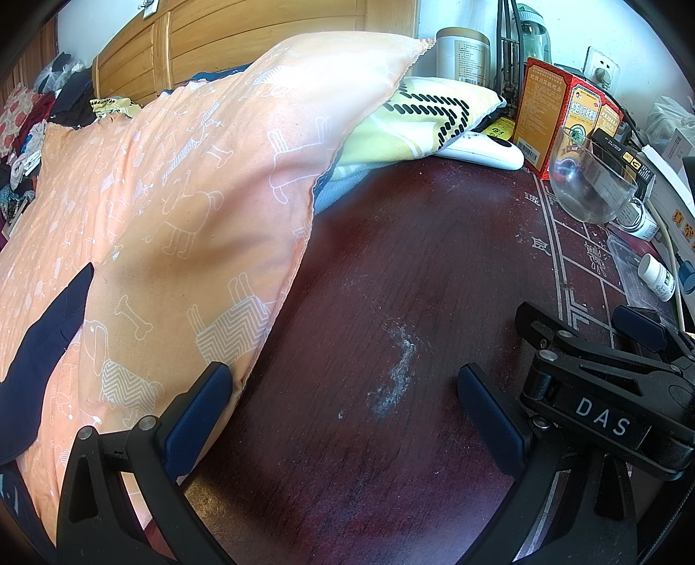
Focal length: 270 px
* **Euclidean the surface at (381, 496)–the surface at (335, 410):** 3.5 centimeters.
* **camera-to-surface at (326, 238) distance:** 13.2 centimeters.
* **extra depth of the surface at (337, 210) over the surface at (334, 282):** 2.7 centimeters.
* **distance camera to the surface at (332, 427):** 8.3 centimeters.
